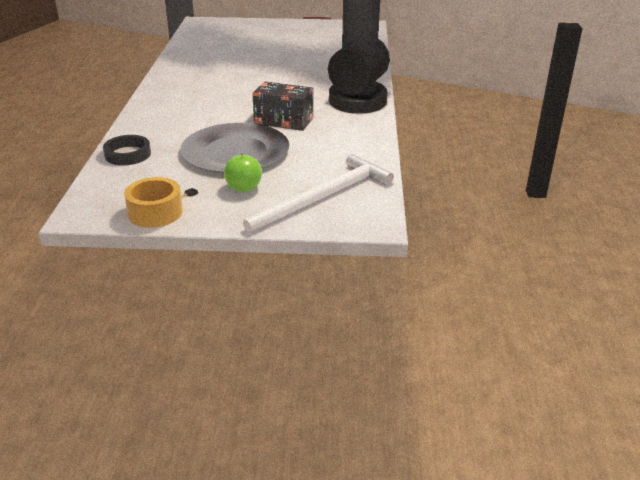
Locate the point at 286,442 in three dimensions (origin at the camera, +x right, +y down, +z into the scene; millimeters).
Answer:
(-93, 563, 1958)

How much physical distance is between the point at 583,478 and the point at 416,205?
1.41 meters

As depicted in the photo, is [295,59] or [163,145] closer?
[163,145]

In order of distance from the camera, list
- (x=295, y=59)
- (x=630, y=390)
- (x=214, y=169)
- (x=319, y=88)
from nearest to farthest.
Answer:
(x=214, y=169), (x=319, y=88), (x=295, y=59), (x=630, y=390)

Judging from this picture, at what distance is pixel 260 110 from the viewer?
1.61 meters

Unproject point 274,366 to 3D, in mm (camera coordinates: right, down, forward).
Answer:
(-142, 396, 2203)

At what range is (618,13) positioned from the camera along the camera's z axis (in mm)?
3572

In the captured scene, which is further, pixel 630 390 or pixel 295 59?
pixel 630 390

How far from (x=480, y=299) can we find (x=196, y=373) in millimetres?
1016

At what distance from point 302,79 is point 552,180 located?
173.2 centimetres

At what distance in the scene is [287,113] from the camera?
5.217 feet

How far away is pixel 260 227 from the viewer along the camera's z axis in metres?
1.26

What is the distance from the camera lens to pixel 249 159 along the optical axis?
4.417 ft

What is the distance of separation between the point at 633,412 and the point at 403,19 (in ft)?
8.88

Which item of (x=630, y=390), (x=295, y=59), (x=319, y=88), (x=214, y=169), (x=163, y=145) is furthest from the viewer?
(x=630, y=390)

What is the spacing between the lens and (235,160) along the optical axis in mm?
1342

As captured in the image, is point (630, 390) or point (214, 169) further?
point (630, 390)

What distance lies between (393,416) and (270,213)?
3.276 ft

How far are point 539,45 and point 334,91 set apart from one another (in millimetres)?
2502

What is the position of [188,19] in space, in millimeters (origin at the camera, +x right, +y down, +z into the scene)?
(-427, -716, 2287)

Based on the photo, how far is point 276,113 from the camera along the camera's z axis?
1.60 metres

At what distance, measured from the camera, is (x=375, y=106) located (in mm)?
1680

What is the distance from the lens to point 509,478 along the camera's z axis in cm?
186.3
